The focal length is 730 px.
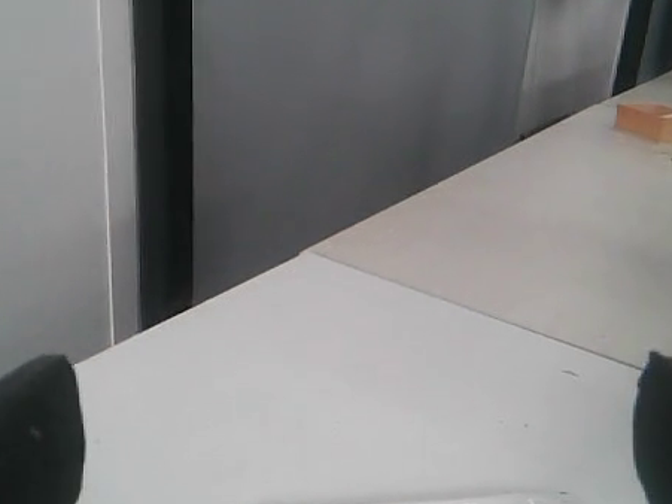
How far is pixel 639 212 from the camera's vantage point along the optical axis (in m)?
1.120

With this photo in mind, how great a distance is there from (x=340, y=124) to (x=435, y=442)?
3.160 feet

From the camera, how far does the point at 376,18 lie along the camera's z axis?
1.454 meters

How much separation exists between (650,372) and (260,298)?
2.298ft

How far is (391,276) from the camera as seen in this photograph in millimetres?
867

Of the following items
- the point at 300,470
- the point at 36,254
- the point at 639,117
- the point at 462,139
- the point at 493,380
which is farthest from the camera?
the point at 462,139

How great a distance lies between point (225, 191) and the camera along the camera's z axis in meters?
1.253

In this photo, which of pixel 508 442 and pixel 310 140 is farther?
pixel 310 140

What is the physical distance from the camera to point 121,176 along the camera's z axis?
44.71 inches

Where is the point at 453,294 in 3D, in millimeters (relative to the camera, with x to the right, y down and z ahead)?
(133, 48, 828)

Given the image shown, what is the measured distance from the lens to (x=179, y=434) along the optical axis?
594 millimetres

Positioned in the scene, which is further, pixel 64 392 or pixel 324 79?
pixel 324 79

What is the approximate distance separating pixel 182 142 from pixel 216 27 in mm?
186

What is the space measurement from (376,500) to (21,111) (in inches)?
28.63

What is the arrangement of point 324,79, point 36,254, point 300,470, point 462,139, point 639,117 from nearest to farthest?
point 300,470
point 36,254
point 324,79
point 639,117
point 462,139

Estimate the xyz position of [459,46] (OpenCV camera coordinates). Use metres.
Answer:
(0.302, -0.500, 1.761)

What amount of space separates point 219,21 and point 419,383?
2.343 ft

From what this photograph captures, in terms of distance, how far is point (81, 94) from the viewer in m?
1.042

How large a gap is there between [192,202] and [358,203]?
0.488 meters

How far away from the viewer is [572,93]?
2.498 m

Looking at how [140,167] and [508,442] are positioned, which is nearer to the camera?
[508,442]

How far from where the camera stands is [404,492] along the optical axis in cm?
53.7

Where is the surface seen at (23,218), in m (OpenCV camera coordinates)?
(-0.431, -0.047, 1.027)
